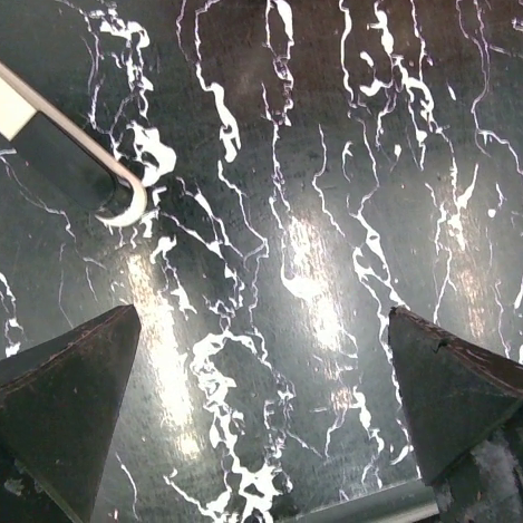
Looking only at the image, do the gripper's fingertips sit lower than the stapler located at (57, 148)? Yes.
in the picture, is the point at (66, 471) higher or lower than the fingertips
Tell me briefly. The point at (66, 471) is lower in the picture.
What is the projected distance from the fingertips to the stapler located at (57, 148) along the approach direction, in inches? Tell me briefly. Approx. 4.5 inches.
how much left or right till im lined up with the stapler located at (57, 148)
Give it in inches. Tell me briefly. About 4.4 inches left, I think.
